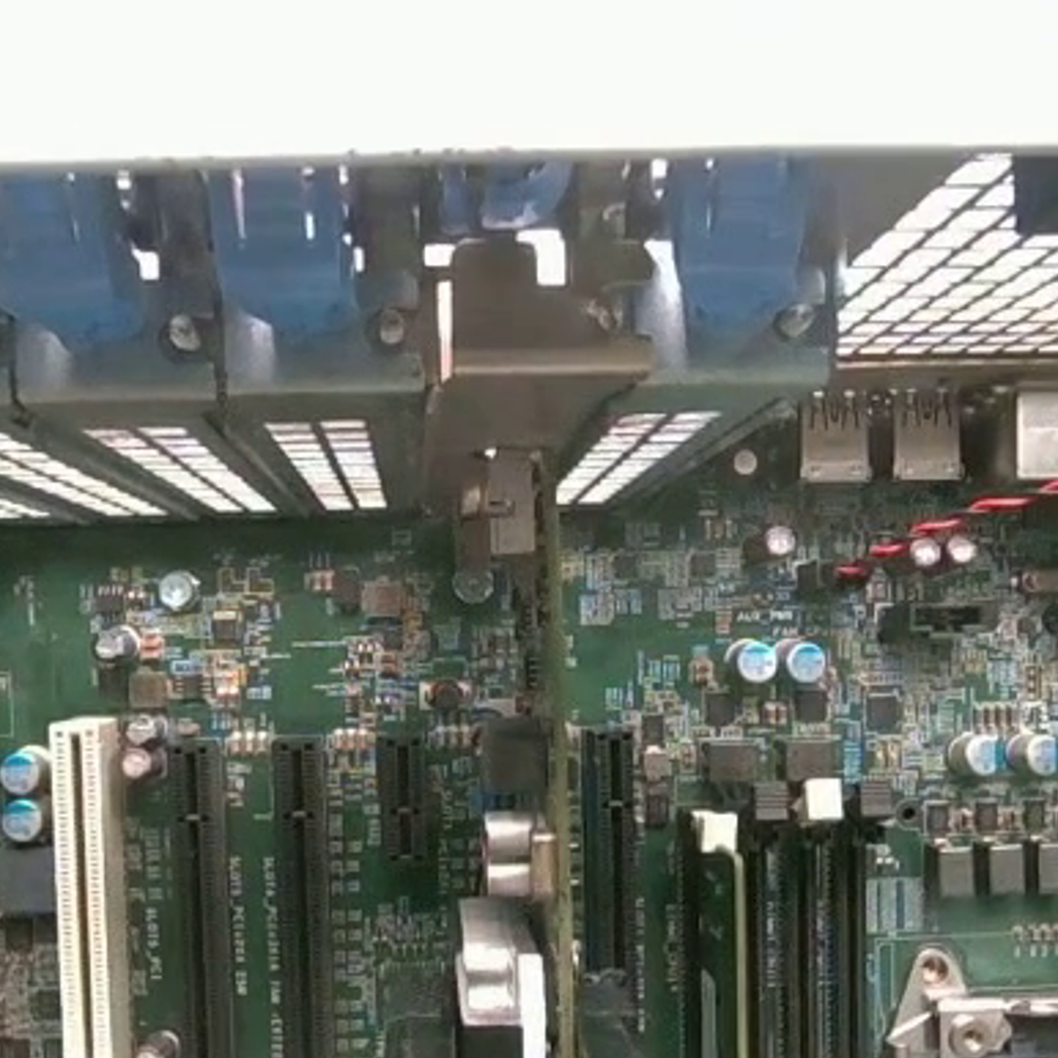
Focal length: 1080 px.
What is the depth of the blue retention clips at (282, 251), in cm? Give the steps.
Physical size: about 1.2 cm
Edges: (215, 260), (345, 244)
Apparent size = sqrt((345 - 215)^2 + (260 - 244)^2) = 131 px
Depth = focal length * physical size / apparent size = 1080 * 1.2 / 131 = 9.9 cm
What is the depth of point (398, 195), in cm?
10.5
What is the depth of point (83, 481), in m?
0.157
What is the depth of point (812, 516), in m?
0.218
